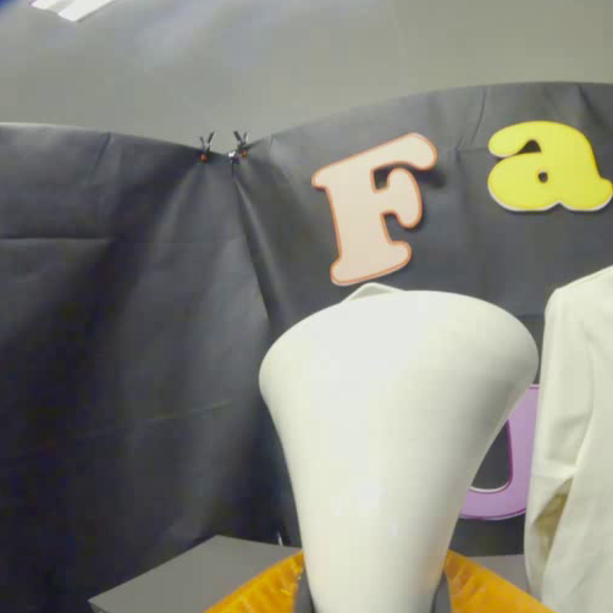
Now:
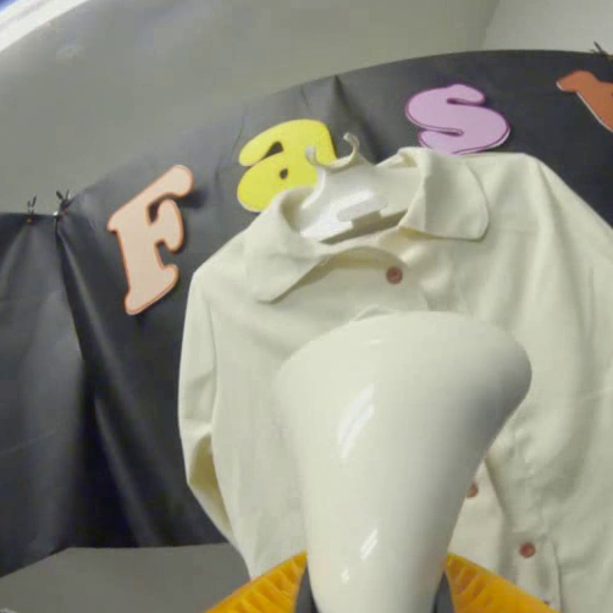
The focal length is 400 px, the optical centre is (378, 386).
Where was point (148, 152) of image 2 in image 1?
[361, 109]
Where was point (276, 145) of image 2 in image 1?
[532, 144]
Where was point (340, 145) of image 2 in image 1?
[601, 163]
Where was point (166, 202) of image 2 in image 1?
[400, 171]
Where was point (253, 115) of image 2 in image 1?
[493, 102]
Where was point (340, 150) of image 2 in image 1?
[599, 167]
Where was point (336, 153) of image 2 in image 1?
[596, 169]
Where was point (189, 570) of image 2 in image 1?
hidden
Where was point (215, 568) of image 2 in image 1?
hidden
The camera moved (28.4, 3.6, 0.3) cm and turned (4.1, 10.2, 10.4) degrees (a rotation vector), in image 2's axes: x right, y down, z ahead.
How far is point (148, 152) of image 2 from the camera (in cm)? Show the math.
Match in image 1: (361, 109)
Lens distortion: too large to triangulate
Depth by eye ≈ 69.8 cm
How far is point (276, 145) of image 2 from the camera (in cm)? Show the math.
Match in image 1: (532, 144)
Lens distortion: too large to triangulate
Depth by eye ≈ 64.7 cm
